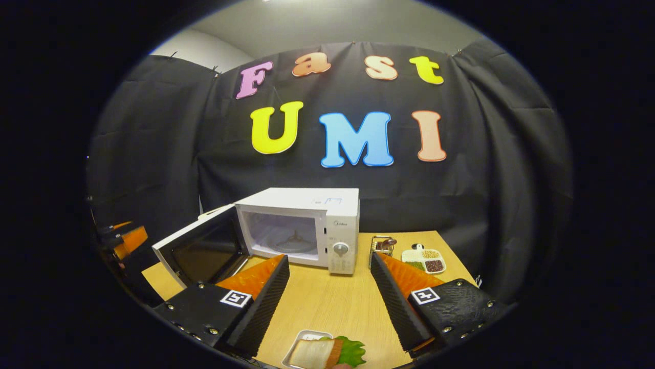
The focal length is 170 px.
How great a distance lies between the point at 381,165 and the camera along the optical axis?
73.9 cm

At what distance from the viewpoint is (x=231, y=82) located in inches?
30.38

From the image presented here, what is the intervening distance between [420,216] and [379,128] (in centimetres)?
52.7

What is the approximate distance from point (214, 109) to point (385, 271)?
1.305m

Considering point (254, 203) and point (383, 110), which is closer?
point (254, 203)

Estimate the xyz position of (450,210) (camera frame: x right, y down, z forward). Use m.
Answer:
(0.616, 0.131, 0.666)

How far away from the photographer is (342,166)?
772 millimetres

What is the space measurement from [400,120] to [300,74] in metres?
0.652

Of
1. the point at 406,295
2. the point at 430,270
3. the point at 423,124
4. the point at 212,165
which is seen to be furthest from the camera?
the point at 212,165

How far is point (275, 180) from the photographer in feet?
2.734

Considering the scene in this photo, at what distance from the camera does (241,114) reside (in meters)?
0.807

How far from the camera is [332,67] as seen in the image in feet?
2.314

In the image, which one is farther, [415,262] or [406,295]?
[415,262]

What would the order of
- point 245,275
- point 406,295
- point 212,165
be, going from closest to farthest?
point 406,295 < point 245,275 < point 212,165

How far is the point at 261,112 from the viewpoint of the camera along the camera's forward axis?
784 mm

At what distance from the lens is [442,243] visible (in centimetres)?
55.3

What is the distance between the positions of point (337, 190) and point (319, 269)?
0.358m

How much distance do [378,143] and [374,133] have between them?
0.061 m

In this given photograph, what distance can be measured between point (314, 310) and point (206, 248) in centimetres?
31.8

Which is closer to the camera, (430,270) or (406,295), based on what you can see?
(406,295)

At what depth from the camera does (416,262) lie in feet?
1.431

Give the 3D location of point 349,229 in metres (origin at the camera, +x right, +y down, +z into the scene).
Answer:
(0.051, 0.118, 0.401)

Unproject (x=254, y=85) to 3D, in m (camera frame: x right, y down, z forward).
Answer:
(-0.483, -0.748, 0.779)
